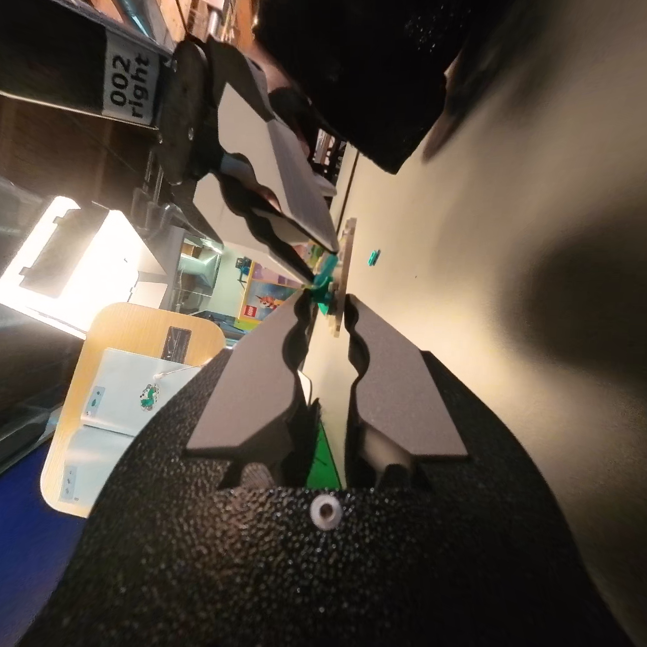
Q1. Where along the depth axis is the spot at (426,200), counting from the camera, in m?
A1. 0.219 metres

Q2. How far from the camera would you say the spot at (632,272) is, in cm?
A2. 8.4 centimetres

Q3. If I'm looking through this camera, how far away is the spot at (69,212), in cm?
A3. 46.6 centimetres

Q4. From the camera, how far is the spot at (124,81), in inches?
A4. 6.0 inches

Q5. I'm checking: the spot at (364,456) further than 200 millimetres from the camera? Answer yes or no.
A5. No

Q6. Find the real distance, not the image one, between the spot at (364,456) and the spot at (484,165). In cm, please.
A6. 17.8 centimetres

